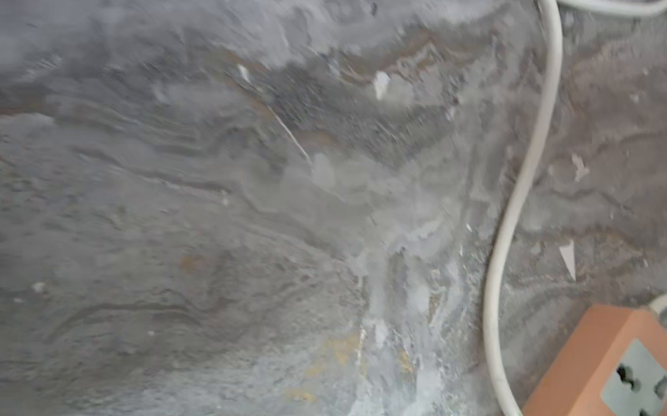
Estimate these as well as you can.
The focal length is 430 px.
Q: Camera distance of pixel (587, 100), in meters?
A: It's roughly 0.220 m from the lens.
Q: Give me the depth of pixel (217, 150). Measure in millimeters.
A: It's 194 mm away.
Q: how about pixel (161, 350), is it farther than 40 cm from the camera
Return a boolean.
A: False
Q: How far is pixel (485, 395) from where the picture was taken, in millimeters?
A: It's 193 mm away.
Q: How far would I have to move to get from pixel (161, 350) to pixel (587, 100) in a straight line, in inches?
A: Around 9.4 in.
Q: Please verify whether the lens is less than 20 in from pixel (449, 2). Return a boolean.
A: True
